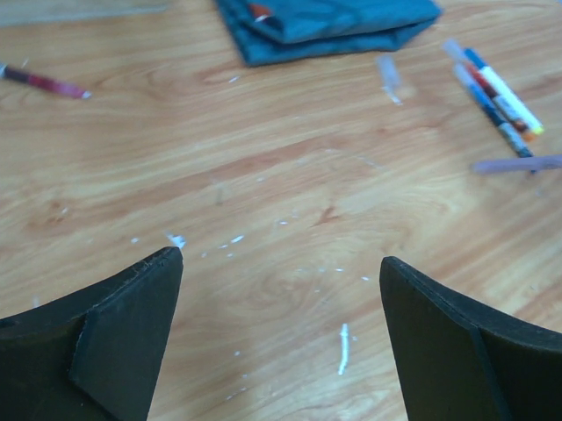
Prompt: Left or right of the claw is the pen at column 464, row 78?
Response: right

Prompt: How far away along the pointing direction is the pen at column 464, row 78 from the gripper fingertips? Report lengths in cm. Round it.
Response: 30

